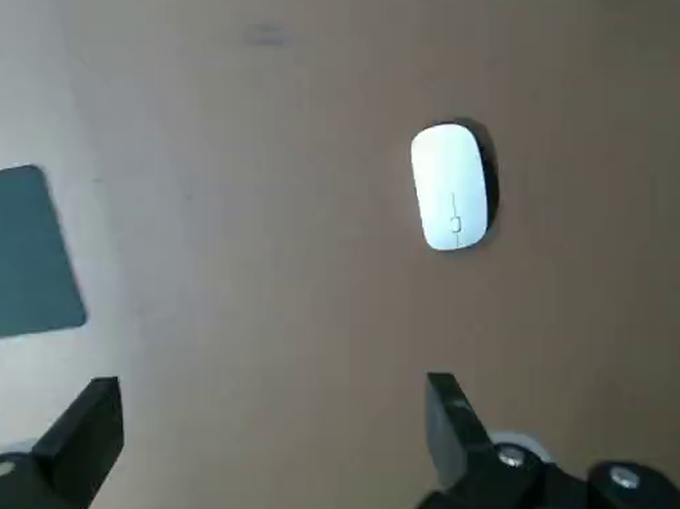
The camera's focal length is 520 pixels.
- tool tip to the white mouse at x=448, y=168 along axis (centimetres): 29.9
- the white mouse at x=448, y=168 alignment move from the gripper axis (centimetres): 13.0 right, then 4.5 up
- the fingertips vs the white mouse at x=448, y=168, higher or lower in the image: lower
